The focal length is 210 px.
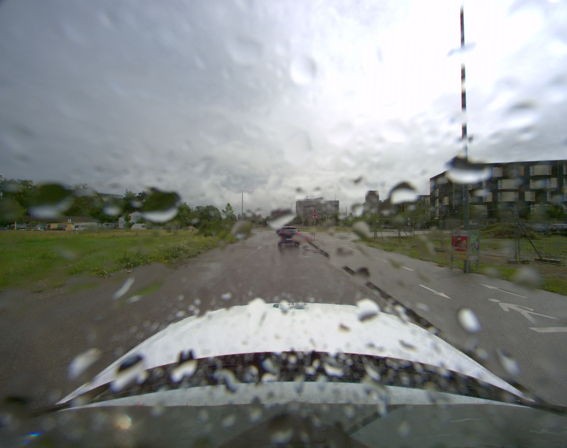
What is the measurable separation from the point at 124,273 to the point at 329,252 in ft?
28.2

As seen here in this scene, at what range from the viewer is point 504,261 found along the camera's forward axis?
7.97 meters

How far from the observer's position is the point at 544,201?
4922 centimetres

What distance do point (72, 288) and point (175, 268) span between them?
193 inches

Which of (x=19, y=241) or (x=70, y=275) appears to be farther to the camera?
(x=19, y=241)

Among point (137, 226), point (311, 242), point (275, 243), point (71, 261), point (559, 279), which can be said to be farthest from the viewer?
point (137, 226)

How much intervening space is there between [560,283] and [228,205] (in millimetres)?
36253

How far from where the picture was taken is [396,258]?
9174 millimetres

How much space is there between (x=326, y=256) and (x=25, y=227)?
10779cm

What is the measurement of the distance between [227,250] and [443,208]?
68.1m

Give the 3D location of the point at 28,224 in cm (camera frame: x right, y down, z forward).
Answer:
(-8689, 64, 7132)

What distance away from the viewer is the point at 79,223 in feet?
225

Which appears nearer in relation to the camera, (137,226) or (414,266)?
(414,266)

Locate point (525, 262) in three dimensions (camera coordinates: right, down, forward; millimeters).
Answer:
(8382, 1383, 7462)

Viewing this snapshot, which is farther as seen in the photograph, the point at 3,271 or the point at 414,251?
the point at 414,251

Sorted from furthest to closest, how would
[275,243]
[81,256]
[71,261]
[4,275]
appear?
[275,243] → [81,256] → [71,261] → [4,275]

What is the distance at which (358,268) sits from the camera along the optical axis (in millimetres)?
7199

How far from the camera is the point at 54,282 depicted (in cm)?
606

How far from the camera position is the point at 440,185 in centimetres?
6224

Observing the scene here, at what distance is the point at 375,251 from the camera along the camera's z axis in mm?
11522

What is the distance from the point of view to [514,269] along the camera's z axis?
20.7 ft

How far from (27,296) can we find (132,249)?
8379 mm

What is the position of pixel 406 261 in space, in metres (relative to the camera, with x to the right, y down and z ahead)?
(4.56, 1.47, 8.13)
